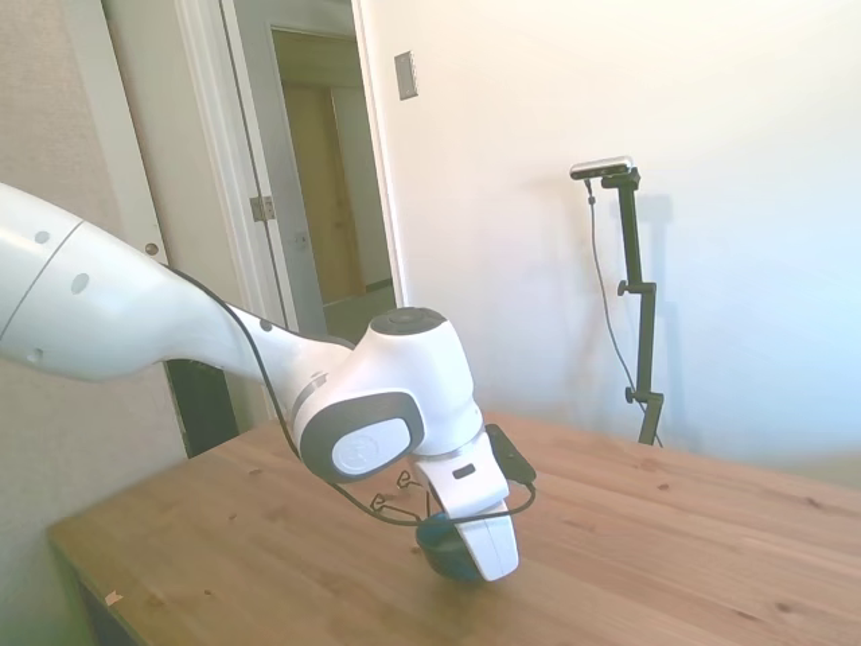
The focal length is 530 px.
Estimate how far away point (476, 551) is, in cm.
48.3
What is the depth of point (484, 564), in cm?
48.8
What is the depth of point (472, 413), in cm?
51.5
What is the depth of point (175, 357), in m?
0.46
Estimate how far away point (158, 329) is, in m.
0.39
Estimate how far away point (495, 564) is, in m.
0.49
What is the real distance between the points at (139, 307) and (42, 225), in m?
0.08
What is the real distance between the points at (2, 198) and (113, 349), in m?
0.12
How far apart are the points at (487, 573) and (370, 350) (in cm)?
23.6
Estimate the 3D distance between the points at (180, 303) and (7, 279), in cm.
11.1
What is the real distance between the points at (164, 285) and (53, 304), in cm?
7.2
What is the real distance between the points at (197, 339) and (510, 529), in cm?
33.5
